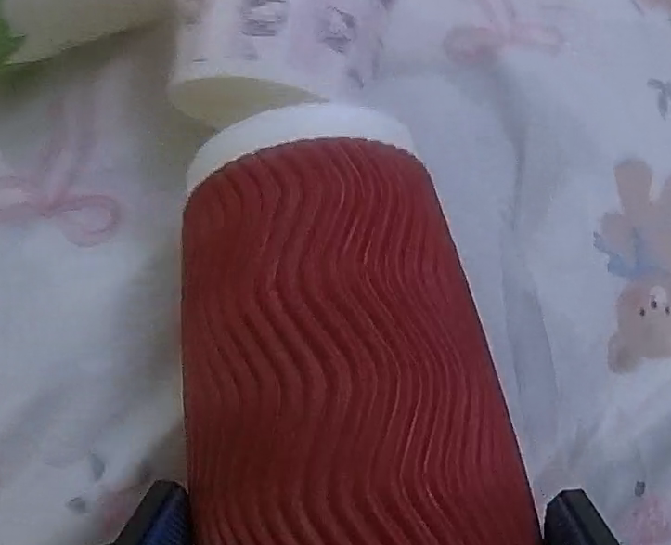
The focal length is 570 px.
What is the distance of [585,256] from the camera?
17.8cm

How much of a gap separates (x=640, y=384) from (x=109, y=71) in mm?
202

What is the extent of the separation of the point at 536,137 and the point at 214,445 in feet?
0.49

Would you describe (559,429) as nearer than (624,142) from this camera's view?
Yes

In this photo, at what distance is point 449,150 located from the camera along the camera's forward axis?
0.18 m

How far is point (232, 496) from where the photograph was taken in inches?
3.62

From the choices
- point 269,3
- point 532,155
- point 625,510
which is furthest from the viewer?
point 532,155

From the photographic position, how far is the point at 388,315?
0.329 feet

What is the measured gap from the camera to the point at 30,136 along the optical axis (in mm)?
164

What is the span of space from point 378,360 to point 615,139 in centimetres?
14.9

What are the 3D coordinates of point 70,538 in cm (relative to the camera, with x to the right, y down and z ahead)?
(-7.7, 7.3, 13.8)

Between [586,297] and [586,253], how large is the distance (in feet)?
0.05

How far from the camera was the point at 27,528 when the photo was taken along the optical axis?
136 millimetres

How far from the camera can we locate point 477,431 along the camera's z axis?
96 mm

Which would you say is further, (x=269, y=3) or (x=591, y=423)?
(x=591, y=423)

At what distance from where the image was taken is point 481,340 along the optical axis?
0.11 metres

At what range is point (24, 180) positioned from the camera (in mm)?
160

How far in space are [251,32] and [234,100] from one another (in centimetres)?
1.9

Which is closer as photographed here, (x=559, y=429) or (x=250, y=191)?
(x=250, y=191)

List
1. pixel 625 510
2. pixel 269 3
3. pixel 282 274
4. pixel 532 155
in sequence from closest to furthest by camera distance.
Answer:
pixel 282 274 < pixel 269 3 < pixel 625 510 < pixel 532 155

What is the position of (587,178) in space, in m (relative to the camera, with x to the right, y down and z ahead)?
(0.087, -0.035, 0.185)

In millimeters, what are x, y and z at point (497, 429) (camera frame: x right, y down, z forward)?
(30, 29, 100)

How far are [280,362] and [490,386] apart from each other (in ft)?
0.13
